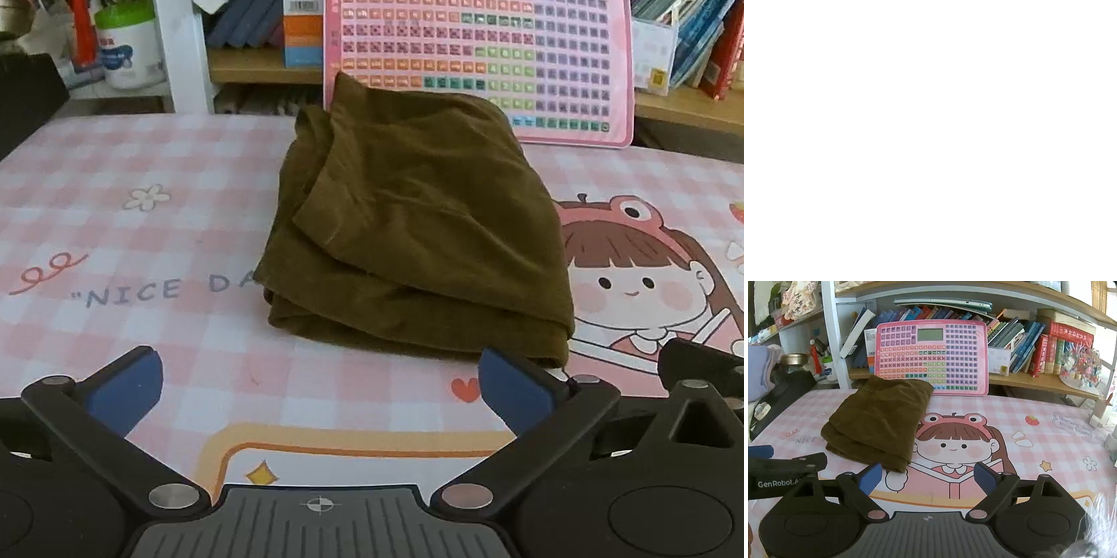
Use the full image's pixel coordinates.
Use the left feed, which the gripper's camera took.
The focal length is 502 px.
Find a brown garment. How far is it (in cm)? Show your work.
Location: (415, 230)
Endpoints: (277, 196), (563, 249)
Size in the image = sqrt((563 - 277)^2 + (249 - 196)^2) = 291 px
Real size ≈ 16.8 cm
Distance = focal length * real size / size in the image = 502 * 16.8 / 291 = 29.0 cm
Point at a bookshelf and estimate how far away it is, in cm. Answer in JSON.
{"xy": [726, 107], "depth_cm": 45.8}
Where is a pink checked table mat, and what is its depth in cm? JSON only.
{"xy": [53, 249], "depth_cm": 33.6}
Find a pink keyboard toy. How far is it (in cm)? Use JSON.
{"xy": [482, 28], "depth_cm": 42.1}
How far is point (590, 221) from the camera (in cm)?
34.7
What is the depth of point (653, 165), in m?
0.42
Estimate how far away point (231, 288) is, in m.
0.30
